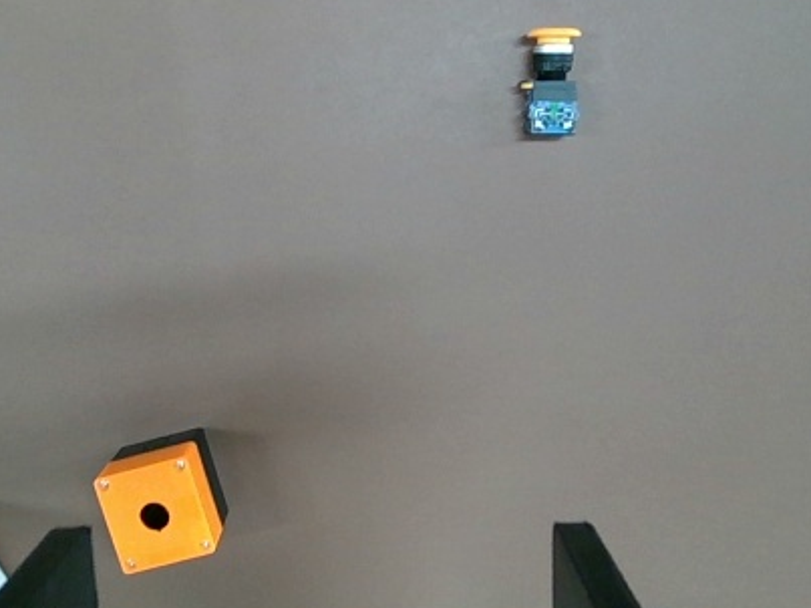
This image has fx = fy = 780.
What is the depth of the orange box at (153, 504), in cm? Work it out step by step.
Real size: about 8.5 cm
Opposite edges: (105, 519), (219, 485)
Size in pixels = sqrt((219 - 105)^2 + (519 - 485)^2) = 119 px
Depth = focal length * real size / size in pixels = 780 * 8.5 / 119 = 55.7 cm
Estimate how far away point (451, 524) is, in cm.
63.8
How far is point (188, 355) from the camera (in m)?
0.616
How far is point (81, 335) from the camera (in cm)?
61.3
